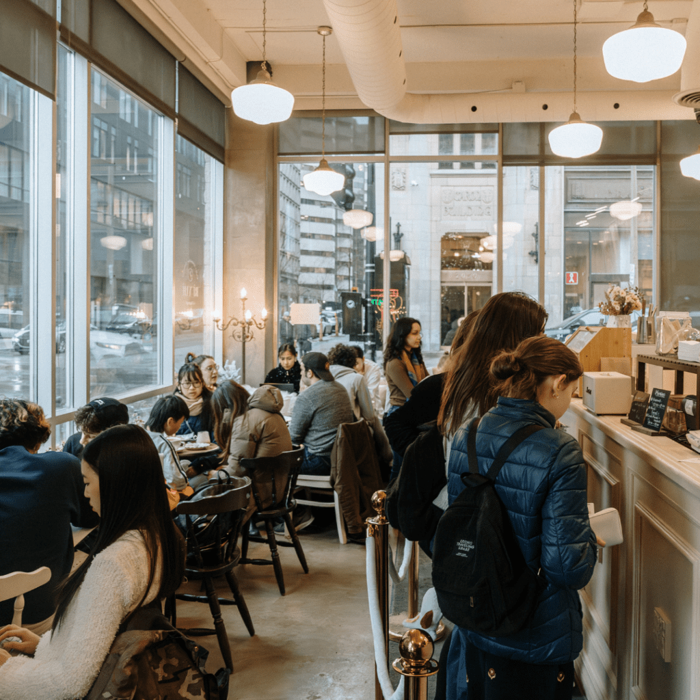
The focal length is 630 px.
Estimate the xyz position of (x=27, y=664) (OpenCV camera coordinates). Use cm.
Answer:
(-77, 75, 151)

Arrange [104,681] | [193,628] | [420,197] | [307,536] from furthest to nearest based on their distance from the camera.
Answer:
[420,197], [307,536], [193,628], [104,681]

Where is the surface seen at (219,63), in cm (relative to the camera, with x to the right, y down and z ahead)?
(-127, -280, 615)

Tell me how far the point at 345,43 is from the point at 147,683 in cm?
418

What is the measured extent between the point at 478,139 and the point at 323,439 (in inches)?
176

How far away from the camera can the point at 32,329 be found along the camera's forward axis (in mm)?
3865

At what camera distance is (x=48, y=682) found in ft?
4.77

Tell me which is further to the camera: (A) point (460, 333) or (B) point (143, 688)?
(A) point (460, 333)

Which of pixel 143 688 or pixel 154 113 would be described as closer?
pixel 143 688

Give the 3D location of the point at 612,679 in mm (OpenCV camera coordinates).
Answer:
(927, 1166, 2225)

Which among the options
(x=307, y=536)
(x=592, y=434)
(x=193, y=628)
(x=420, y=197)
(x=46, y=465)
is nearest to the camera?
(x=46, y=465)

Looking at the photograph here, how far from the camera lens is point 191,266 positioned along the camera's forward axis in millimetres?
6480

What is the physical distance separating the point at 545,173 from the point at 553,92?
3.61 feet

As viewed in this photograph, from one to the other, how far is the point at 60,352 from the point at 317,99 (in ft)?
14.8

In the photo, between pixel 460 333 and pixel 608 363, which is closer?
pixel 460 333

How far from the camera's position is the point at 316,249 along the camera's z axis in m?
7.62

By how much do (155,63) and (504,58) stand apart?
3.63m

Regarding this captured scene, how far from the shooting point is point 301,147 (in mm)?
7473

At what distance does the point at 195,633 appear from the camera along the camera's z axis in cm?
298

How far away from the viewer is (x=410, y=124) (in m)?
7.32

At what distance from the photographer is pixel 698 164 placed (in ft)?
16.6

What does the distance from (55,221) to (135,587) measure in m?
3.08

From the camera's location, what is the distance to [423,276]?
752 cm
